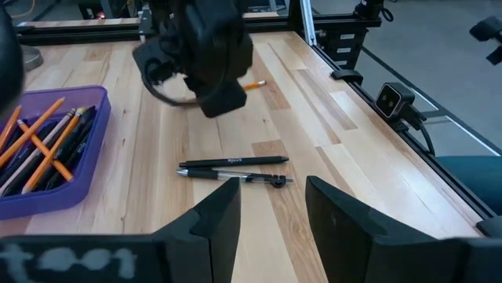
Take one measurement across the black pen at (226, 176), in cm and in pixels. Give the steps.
Real size ≈ 14.4 cm
Edges: (177, 172), (290, 182)
Apparent size = √((290 - 177)² + (182 - 172)²) = 113 px
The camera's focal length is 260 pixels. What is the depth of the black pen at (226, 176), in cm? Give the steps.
Distance = focal length · real size / apparent size = 260 · 14.4 / 113 = 33.1 cm
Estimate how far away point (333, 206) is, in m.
0.079
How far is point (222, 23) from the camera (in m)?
0.218
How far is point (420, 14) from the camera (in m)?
3.661
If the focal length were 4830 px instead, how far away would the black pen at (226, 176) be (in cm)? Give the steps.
Distance = focal length · real size / apparent size = 4830 · 14.4 / 113 = 615.5 cm
